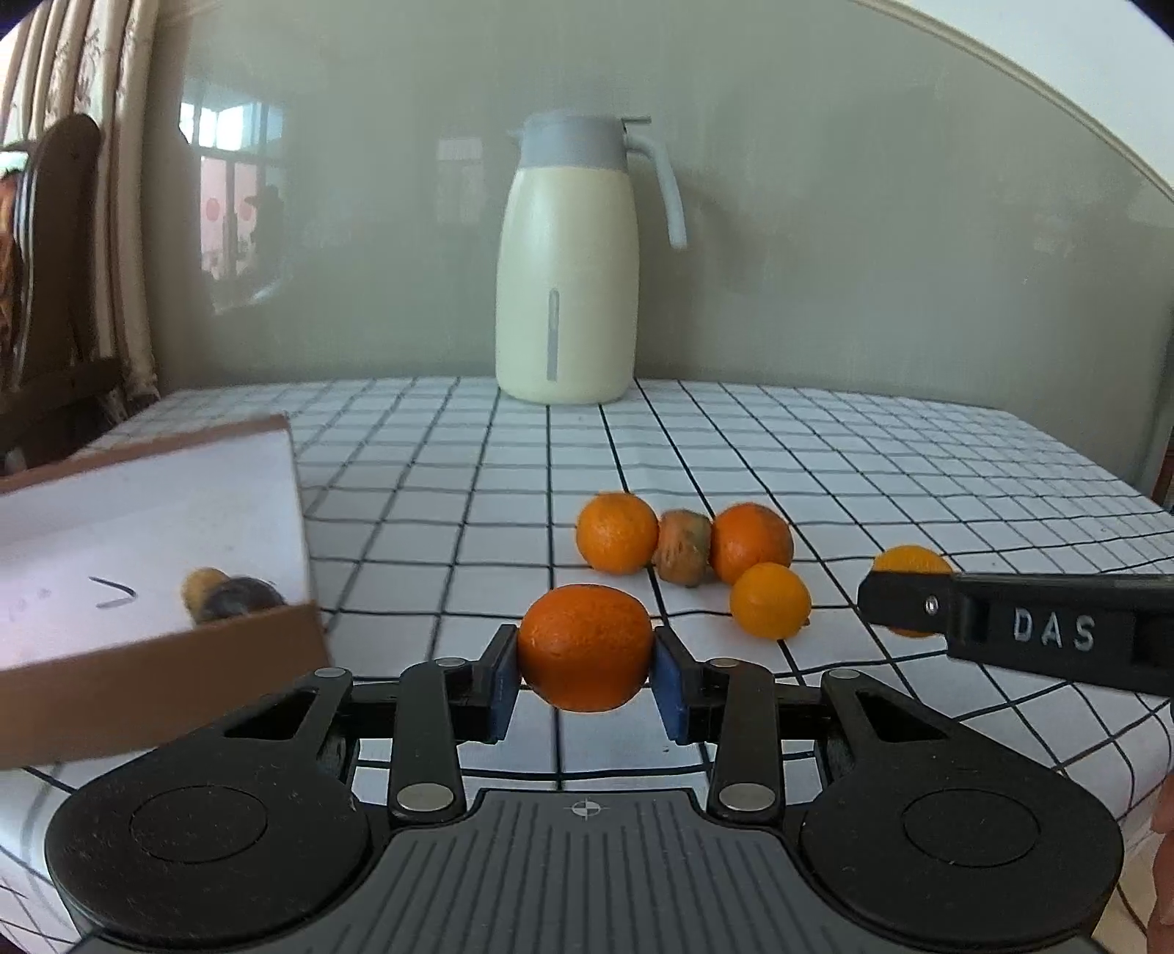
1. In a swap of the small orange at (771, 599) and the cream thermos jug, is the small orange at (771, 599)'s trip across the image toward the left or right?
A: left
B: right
A
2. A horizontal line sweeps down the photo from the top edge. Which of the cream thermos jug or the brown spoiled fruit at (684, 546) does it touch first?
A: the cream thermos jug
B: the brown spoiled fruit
A
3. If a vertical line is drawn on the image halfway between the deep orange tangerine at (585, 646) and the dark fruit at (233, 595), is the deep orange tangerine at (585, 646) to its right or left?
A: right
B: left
A
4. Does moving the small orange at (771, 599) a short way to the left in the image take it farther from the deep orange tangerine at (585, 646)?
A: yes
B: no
B
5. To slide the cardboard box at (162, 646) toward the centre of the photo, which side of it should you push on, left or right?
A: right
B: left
B
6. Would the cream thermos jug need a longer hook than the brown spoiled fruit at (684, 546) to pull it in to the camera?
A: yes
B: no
A
